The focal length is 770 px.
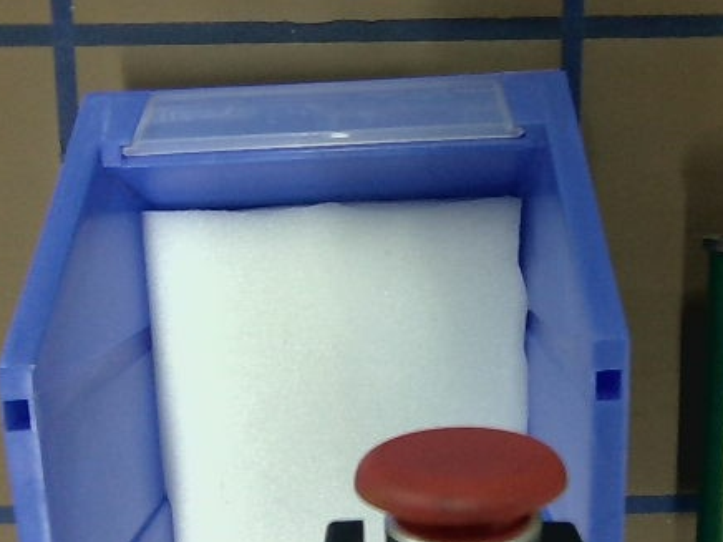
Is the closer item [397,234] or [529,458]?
[529,458]

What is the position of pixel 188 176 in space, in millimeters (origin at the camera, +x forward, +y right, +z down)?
(323, -71, -39)

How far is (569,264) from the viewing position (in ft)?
0.874

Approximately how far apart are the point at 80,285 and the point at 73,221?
2.4cm

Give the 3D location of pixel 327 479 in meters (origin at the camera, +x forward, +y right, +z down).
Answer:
(0.364, -0.016, 0.099)

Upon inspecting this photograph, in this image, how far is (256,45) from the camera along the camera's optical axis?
0.369 m

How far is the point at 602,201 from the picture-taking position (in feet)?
1.220

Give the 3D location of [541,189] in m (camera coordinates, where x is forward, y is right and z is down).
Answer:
(0.308, 0.073, -0.033)

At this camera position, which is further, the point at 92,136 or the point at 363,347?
the point at 363,347

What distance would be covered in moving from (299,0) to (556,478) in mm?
286

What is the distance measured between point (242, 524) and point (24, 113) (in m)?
0.222

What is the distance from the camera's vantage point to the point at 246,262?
35.1 centimetres

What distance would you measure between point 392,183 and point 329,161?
0.035 m

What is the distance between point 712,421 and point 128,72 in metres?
0.309

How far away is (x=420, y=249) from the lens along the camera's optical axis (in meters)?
0.348

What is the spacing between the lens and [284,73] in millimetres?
370

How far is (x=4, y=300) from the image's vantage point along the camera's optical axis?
0.390m

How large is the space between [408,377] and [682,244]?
0.151m

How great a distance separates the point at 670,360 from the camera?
38.1cm

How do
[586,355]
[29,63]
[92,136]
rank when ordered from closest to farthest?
[586,355] < [92,136] < [29,63]

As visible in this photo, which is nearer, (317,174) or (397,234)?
(317,174)

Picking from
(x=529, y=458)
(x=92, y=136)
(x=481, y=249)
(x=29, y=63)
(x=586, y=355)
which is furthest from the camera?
(x=29, y=63)

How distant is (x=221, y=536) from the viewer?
14.55 inches
